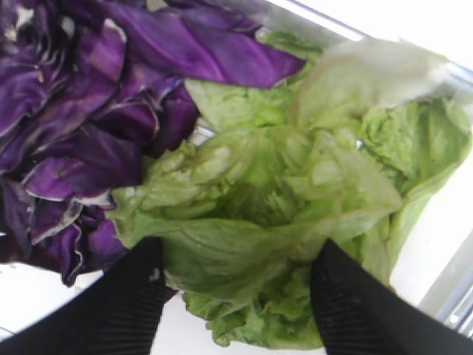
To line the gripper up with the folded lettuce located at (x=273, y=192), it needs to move 13 millimeters to the right.
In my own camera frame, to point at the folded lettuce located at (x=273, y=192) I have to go up.
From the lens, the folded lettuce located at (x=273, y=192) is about 131 millimeters away.
